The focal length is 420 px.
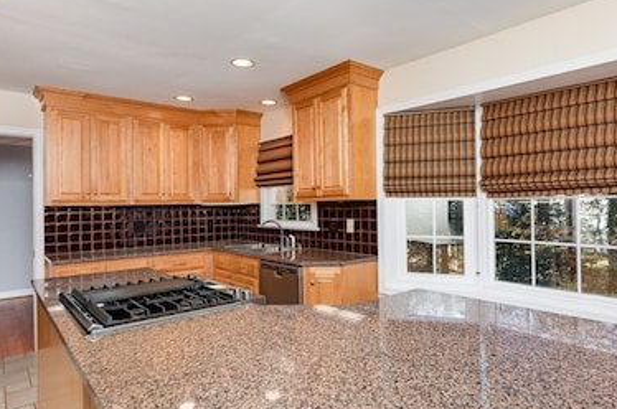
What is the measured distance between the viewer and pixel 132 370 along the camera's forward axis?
1.13 meters

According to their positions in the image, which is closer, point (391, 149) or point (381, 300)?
point (381, 300)

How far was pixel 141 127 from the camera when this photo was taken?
13.8ft

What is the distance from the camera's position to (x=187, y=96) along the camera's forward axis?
397 centimetres

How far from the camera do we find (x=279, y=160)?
4.26m

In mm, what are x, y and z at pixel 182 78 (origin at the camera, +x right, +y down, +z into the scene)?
(-992, -1000, 3424)

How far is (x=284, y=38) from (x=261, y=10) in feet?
1.24

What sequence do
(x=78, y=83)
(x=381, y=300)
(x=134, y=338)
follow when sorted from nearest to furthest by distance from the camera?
1. (x=134, y=338)
2. (x=381, y=300)
3. (x=78, y=83)

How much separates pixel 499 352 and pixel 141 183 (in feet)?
12.4

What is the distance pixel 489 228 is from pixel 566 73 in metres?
1.09

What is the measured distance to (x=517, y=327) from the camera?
4.69ft

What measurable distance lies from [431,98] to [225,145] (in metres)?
2.48

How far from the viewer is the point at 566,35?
2.19 m

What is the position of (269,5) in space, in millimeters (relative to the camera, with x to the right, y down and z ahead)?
(-193, -1021, 2201)

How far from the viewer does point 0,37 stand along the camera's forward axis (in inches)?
103

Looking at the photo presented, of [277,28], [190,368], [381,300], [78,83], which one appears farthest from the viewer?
[78,83]

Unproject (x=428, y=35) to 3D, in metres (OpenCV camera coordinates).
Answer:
(0.74, -1.03, 2.58)

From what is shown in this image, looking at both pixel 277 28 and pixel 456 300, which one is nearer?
pixel 456 300

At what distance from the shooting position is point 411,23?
2412 millimetres

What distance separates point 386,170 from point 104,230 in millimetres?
2879

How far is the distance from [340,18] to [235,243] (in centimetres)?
307

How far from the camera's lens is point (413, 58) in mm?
2966

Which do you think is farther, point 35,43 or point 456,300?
point 35,43
